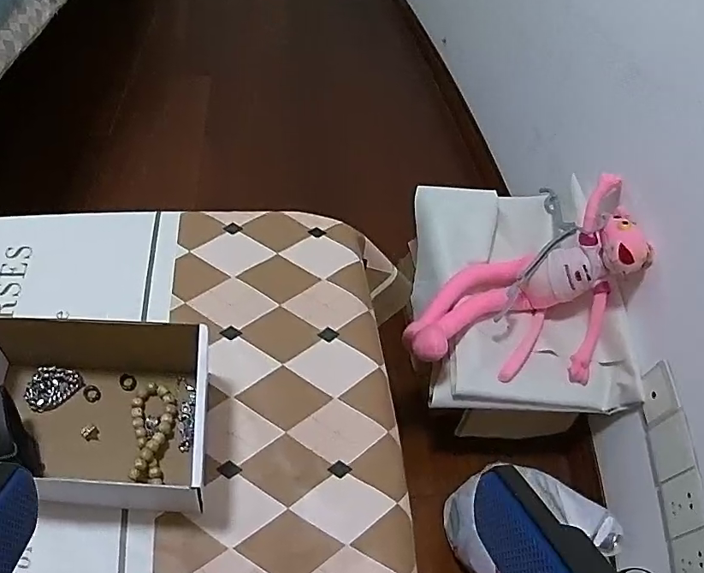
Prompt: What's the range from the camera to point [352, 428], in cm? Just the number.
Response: 40.4

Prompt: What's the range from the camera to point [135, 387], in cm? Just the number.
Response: 38.3

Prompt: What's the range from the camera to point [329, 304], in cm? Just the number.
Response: 47.3

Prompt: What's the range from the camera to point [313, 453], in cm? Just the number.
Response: 38.5

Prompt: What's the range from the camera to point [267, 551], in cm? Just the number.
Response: 33.2

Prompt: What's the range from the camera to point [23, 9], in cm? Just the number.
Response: 78.9

